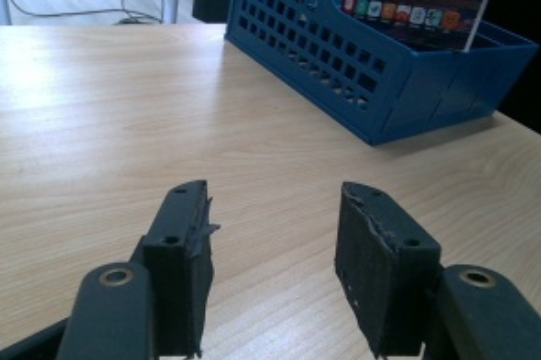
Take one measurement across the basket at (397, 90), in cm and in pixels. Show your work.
True span ≈ 30.2 cm
Edges: (256, 59), (504, 94)
Span in pixels = √((504 - 256)² + (94 - 59)²) = 250 px
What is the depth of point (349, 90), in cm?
38.5
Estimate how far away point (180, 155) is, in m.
0.299
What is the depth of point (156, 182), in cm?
27.1
